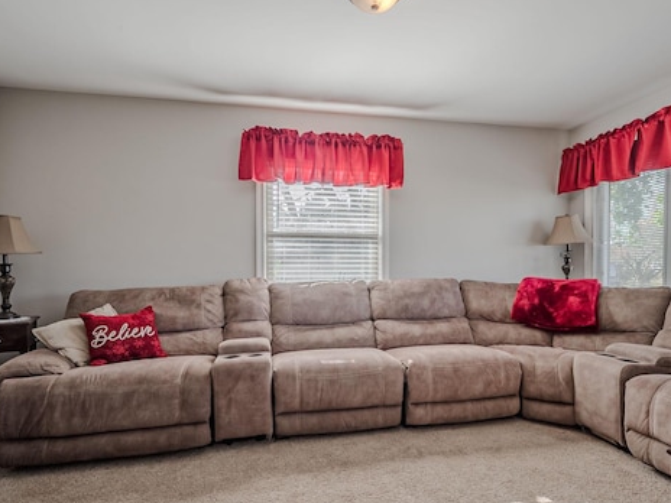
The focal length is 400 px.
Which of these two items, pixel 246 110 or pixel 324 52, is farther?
pixel 246 110

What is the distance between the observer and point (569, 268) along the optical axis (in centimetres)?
395

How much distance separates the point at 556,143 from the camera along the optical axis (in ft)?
13.8

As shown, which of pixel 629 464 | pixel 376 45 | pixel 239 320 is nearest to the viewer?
pixel 629 464

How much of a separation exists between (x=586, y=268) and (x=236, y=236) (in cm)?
333

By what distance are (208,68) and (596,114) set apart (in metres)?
3.43

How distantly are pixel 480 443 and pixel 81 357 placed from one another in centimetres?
253

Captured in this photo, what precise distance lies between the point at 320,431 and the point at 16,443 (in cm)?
165

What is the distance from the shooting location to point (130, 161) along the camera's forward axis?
3298mm

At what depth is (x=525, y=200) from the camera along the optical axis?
409 centimetres

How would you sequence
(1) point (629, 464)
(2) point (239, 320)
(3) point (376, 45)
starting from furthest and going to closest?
(2) point (239, 320), (3) point (376, 45), (1) point (629, 464)

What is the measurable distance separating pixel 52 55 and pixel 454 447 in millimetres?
3558

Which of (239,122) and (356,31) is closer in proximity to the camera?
(356,31)

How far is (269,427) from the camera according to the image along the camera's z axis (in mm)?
2395

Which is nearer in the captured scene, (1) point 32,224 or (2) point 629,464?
(2) point 629,464

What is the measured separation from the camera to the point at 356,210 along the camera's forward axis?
12.2 ft

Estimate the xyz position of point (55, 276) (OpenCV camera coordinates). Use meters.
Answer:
(-2.22, 0.20, 3.15)

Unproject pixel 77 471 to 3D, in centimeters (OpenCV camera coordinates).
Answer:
(-138, 118, 208)

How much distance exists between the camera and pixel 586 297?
10.3 feet

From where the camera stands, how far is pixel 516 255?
4057 millimetres

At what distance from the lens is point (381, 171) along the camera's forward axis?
3.61 metres

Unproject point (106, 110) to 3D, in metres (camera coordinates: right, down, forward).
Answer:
(-1.85, -1.13, 3.26)

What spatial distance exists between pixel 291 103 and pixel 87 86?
157 centimetres
